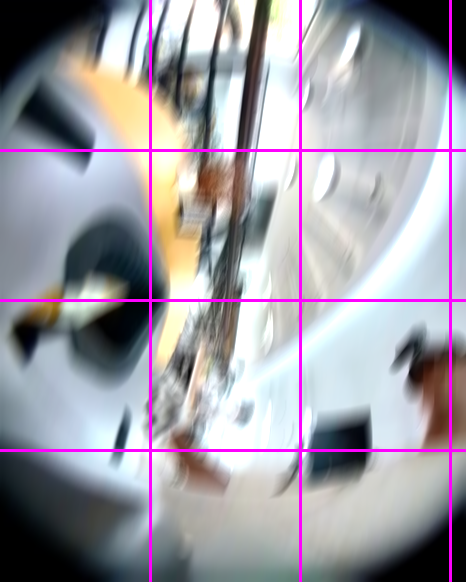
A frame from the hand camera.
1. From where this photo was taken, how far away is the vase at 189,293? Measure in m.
0.35 m
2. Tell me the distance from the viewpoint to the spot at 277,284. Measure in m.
6.04 m
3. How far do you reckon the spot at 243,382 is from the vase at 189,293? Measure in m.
5.54 m
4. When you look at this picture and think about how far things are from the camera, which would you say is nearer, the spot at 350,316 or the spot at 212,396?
the spot at 350,316
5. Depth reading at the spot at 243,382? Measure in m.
4.64 m
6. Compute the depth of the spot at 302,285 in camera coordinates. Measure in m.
4.28 m
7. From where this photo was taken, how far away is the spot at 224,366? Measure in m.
2.47 m
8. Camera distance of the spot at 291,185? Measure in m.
4.01 m
